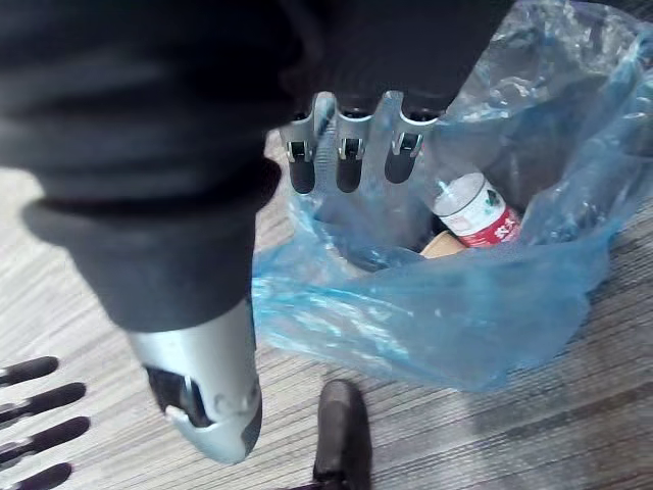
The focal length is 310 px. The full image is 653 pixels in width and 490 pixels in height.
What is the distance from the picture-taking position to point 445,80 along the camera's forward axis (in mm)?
79

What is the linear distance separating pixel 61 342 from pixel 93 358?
0.717 ft

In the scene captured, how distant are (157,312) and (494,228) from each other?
1.014 feet

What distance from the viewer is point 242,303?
69 millimetres

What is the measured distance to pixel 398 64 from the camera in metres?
0.07

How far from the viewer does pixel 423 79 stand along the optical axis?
7.7cm

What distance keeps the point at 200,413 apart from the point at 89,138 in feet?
0.27

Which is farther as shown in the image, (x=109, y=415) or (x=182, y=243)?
(x=109, y=415)

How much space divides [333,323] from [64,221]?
155 millimetres

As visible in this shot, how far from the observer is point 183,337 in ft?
0.22

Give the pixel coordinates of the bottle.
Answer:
(471, 208)

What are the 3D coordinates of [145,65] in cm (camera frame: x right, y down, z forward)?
(-2.2, -2.4, 4.0)

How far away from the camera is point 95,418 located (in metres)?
0.72

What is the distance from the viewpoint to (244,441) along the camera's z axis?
4.12 inches

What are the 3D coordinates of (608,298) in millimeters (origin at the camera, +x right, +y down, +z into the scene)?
(346, 52, 363)

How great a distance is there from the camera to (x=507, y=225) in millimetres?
293

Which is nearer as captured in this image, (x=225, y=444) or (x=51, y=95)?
(x=51, y=95)

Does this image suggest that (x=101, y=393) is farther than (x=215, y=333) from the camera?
Yes
